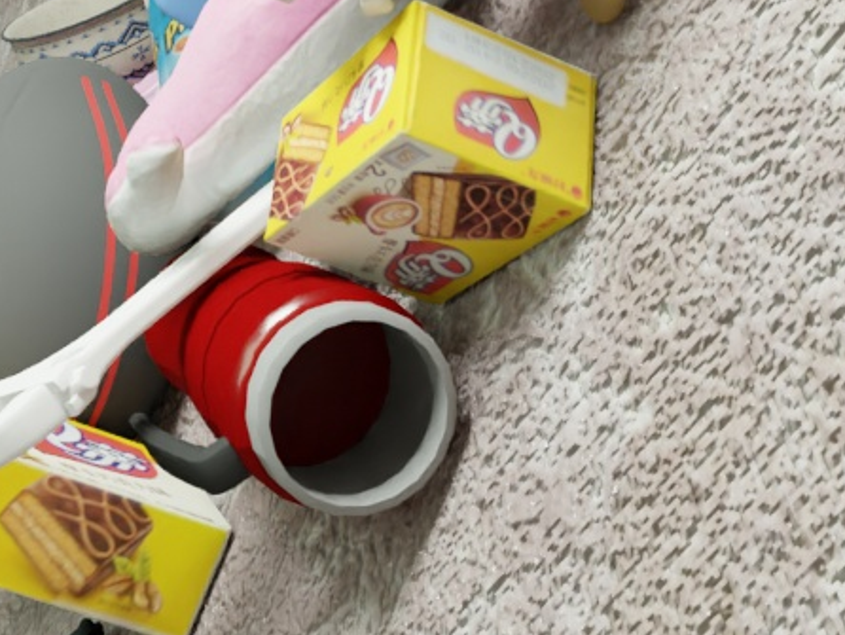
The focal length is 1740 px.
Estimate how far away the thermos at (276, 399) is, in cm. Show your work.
Edge pixels: (134, 419), (458, 419)
Real span across the line of sight ≈ 13.4 cm
Span in the image = 458 − 134 = 324 px
Depth = focal length × real span / span in the image = 1740 × 13.4 / 324 = 72.0 cm
